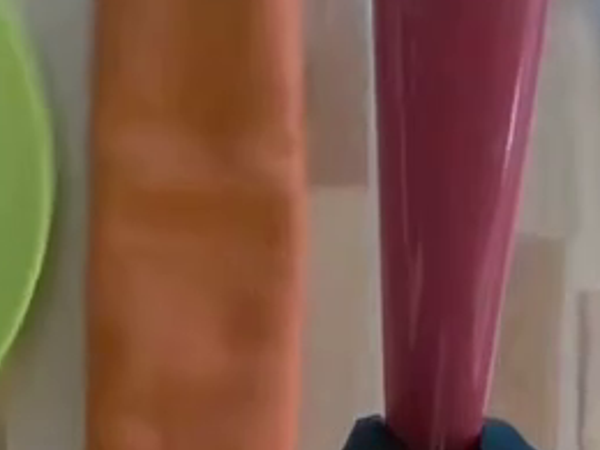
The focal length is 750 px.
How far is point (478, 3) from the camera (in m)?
0.075
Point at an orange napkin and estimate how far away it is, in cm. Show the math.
Position in the image: (197, 257)
Endpoints: (90, 210), (302, 215)
Size in the image = √((302 - 90)² + (215 - 210)²) = 212 px
Real size ≈ 7.4 cm
Distance = focal length · real size / size in the image = 750 · 7.4 / 212 = 26.2 cm
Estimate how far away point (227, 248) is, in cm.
26.7
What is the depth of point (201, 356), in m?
0.263
